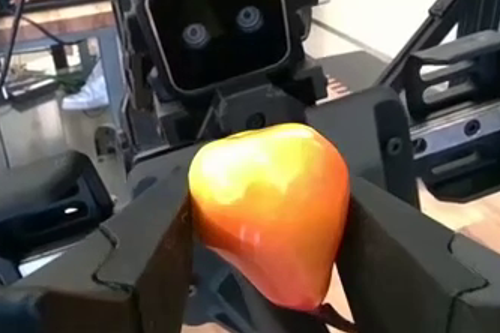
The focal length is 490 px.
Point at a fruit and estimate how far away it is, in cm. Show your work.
Pixel: (269, 180)
Edges: (268, 128), (268, 299)
Size in the image = 299 - 128 = 171 px
True size ≈ 3.3 cm
Distance = focal length * true size / size in the image = 490 * 3.3 / 171 = 9.5 cm
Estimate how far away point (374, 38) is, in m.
3.449
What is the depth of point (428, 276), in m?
0.064
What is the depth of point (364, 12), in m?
3.931
